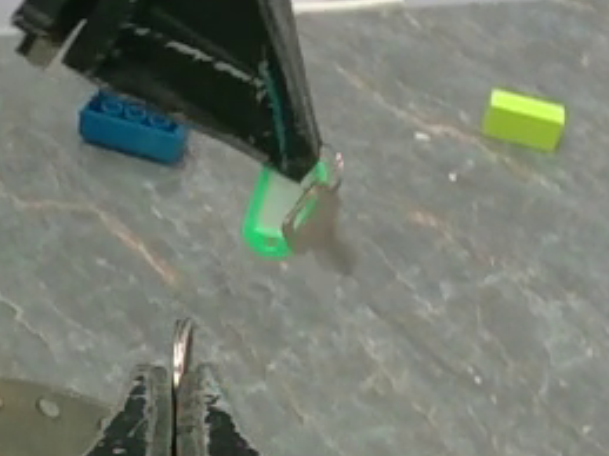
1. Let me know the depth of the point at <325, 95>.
72.7 cm
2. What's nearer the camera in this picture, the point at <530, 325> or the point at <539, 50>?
the point at <530, 325>
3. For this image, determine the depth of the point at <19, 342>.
47.9 cm
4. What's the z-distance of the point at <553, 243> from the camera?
62.9 cm
